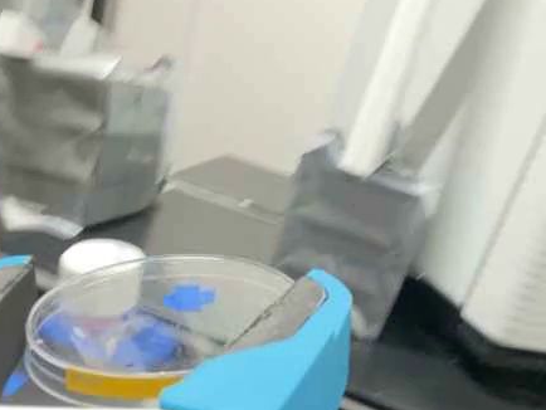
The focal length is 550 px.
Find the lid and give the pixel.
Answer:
[229,278]

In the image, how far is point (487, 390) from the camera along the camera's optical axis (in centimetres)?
35.3

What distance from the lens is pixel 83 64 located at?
0.418 metres

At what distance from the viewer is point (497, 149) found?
0.366 metres

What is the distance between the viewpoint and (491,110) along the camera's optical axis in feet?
1.254

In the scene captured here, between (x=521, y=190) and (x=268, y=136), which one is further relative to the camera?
(x=268, y=136)

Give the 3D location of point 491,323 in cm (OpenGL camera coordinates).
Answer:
(14.0, -7.6, -33.8)

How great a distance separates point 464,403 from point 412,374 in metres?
0.037

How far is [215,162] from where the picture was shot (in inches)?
31.67

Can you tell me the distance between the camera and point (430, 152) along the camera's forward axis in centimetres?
43.9

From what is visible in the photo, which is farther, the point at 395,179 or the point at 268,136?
the point at 268,136

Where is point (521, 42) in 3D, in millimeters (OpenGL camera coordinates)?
(169, 111, -367)

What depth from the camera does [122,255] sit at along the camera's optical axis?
31.7 cm

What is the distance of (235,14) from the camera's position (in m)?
1.257

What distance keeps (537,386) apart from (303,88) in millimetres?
949

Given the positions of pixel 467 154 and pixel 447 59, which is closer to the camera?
pixel 467 154

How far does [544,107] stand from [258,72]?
97.5 centimetres

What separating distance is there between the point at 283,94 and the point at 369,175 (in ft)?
3.026
